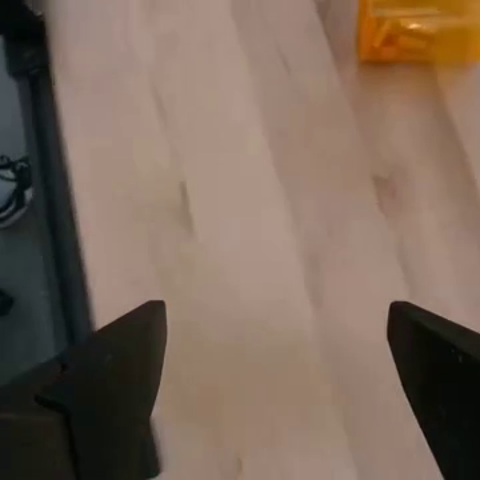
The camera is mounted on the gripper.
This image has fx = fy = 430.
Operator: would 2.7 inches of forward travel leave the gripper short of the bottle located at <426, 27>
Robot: yes
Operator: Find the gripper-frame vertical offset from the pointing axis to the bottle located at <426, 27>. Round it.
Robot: up: 0.08 metres
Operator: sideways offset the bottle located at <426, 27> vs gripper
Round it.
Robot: right: 0.08 metres
